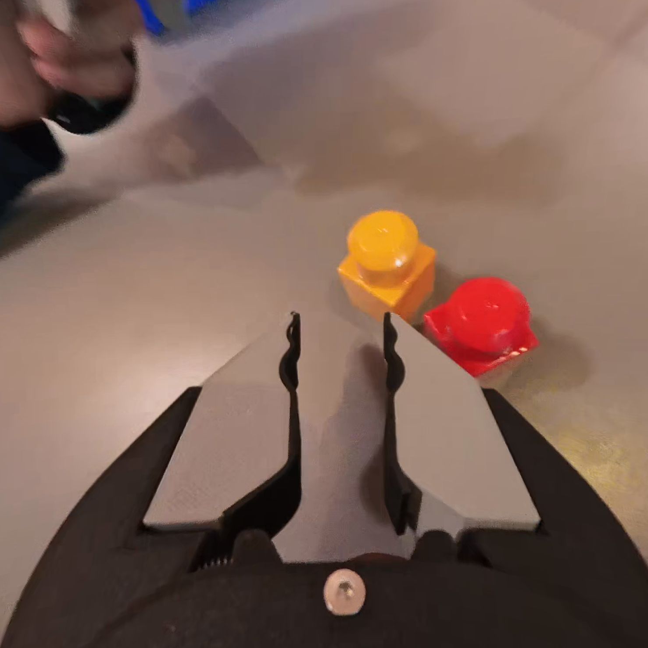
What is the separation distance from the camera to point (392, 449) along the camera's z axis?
7.4cm

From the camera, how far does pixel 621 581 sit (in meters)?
0.049

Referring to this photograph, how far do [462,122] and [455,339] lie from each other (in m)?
0.158

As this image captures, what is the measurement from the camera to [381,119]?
22.9 cm

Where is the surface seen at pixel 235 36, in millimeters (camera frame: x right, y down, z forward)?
(-65, -218, 292)

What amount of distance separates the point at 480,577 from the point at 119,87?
0.272m

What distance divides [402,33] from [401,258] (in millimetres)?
206

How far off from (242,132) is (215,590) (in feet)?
0.882

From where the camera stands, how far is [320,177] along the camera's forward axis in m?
0.226

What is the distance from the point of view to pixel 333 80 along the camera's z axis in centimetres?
25.0

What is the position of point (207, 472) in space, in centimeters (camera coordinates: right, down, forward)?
(-2.3, 3.0, 7.0)

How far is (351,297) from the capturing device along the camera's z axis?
179 millimetres

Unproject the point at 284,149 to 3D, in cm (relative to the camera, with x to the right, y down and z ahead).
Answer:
(-2.4, -11.2, 24.1)

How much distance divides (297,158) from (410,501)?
0.221 metres

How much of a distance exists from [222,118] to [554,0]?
22.4 cm

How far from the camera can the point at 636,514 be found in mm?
128

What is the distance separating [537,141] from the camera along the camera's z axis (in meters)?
0.196

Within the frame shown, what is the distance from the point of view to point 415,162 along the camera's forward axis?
212 millimetres
